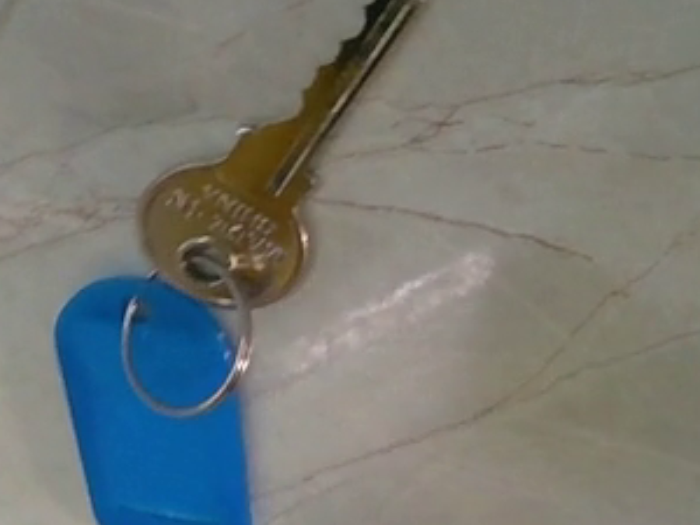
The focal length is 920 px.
Q1. Quick one: the surface at (64, 514) or the surface at (285, 365), which is farther out from the camera?
A1. the surface at (64, 514)

Q2. I'd like the distance from the camera to the blue-headed key @ (152, 421). No need to be exact. Say it as you would aloud.
A2. one hundred ten millimetres

Q3. The surface at (411, 481) vs the surface at (596, 31): is the first one farther from the camera?
A3. yes

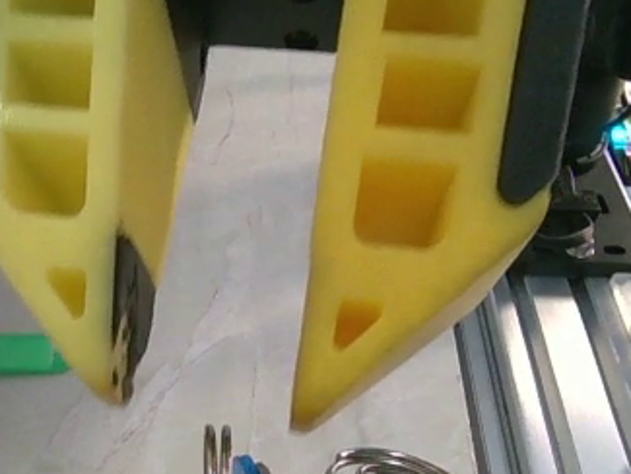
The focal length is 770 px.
Q4. Quick one: the green key @ (14, 354) or the surface at (393, 65), which is farther out from the camera?
A4. the green key @ (14, 354)

Q5. I'd like the distance from the camera to the surface at (428, 20). No need to be exact. Say it as you would aloud.
A5. ninety-six millimetres

Q6. The surface at (614, 317) vs the surface at (235, 30): is the first one farther from the camera?
A6. yes

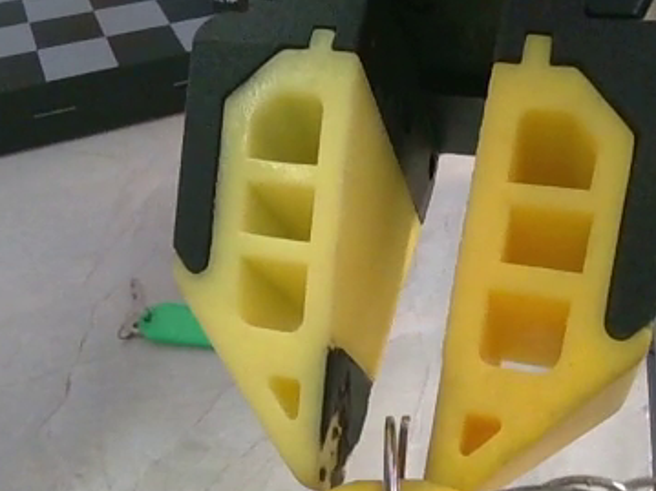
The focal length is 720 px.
Q7. Quick one: the green key @ (172, 327) or the surface at (284, 329), which is farther out from the camera?
A7. the green key @ (172, 327)

Q8. I'd like the distance from the camera to the surface at (370, 94). No need to be exact. Say it as you would aloud.
A8. one hundred six millimetres

Q9. The surface at (317, 364) vs the surface at (86, 20): is the first one farther from the camera?
A9. no

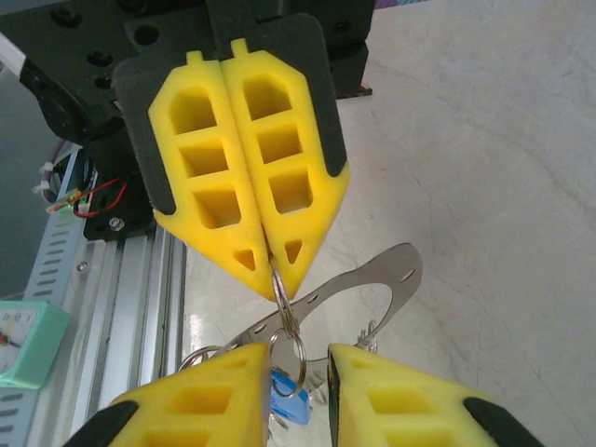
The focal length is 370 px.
Q10. Quick one: the surface at (119, 283) or the surface at (440, 40), which is farther out from the camera?
A10. the surface at (440, 40)

Q11. I'd like the distance from the camera to the surface at (65, 346). No need to be exact. Say it as you would aloud.
A11. two hundred ninety-six millimetres

Q12. The surface at (125, 195) vs the surface at (151, 426): is the first one farther from the camera?
A12. yes

